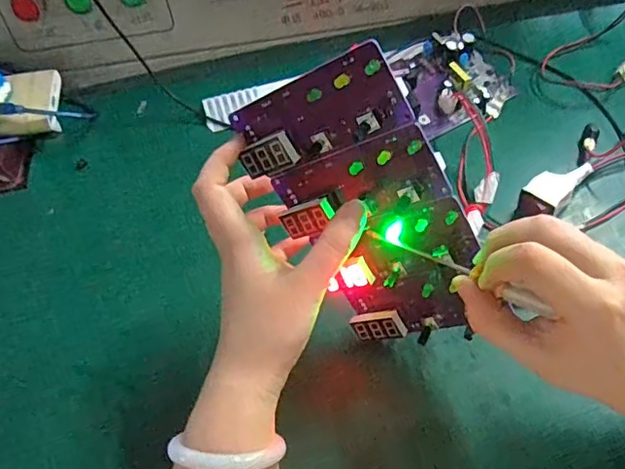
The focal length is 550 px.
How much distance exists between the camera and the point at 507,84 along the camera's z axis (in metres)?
0.538

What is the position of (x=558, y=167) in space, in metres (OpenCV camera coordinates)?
(0.225, -0.061, 0.487)

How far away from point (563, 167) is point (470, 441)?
265 millimetres

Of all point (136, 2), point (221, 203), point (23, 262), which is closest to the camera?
point (221, 203)

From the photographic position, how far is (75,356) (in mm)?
424

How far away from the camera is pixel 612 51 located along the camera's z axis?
1.879 ft

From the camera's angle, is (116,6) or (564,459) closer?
(564,459)

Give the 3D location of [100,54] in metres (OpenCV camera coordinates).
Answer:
(-0.220, -0.187, 0.602)

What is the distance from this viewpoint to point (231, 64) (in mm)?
610

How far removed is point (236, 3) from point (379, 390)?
41.4cm

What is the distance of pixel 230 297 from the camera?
316 millimetres

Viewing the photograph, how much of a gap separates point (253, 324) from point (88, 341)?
0.637 ft

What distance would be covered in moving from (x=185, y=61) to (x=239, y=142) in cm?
30.2

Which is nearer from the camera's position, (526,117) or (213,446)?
(213,446)

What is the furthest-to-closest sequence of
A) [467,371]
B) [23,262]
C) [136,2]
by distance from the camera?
1. [136,2]
2. [23,262]
3. [467,371]

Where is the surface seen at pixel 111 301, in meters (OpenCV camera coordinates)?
(-0.163, 0.055, 0.464)

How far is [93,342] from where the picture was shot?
43.4 cm

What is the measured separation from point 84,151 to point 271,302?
1.153ft

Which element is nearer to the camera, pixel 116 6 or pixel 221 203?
pixel 221 203

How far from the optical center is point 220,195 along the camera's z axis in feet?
1.075

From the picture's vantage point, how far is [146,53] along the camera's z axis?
59.2 cm

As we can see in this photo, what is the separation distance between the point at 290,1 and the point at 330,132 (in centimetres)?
31.5

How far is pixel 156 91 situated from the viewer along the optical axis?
599 millimetres
